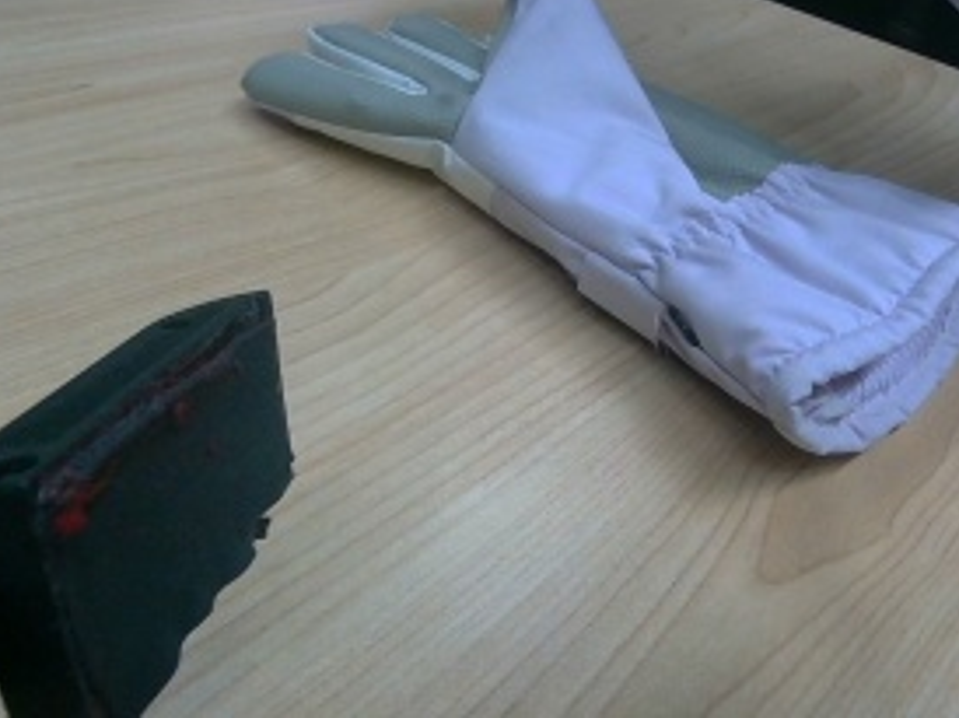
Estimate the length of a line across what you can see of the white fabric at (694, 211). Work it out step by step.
Real span: about 15.3 cm
Edge pixels: (480, 89), (954, 360)
Span in pixels = sqrt((954 - 480)^2 + (360 - 89)^2) = 546 px
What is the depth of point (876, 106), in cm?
36.5
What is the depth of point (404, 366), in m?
0.182
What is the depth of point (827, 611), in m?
0.144
